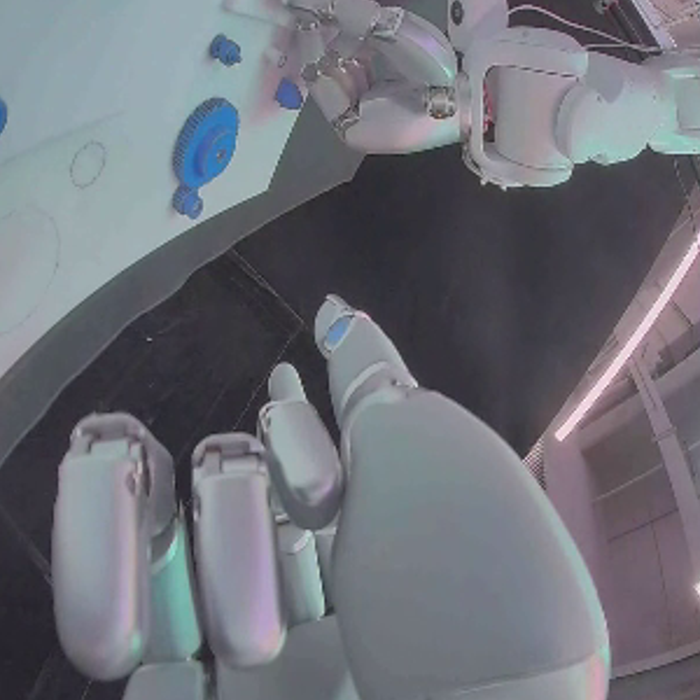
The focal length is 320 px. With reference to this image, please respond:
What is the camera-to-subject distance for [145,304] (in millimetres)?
287

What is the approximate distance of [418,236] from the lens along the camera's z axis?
0.987 metres

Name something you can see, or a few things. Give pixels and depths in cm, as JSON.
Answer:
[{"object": "gear", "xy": [204, 138], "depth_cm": 20.6}]

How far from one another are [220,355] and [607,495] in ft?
9.674

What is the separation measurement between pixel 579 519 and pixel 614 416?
1.064m

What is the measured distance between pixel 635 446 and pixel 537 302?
2.120 metres

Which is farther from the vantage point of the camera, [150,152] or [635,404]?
[635,404]

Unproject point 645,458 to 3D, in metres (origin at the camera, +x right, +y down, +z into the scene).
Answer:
(2.437, 0.604, 1.811)

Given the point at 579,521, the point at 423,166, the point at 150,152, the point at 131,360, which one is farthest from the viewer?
the point at 579,521

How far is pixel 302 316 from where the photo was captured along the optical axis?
1.064 metres

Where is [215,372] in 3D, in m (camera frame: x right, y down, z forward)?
(-0.356, 0.038, 0.801)

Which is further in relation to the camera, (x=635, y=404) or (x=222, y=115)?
(x=635, y=404)

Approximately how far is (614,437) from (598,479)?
36.3cm

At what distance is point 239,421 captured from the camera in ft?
2.591

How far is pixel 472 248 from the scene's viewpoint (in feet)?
3.222

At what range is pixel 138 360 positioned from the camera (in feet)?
2.251

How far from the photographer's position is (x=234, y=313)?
0.883m

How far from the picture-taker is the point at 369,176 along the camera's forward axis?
0.927 m
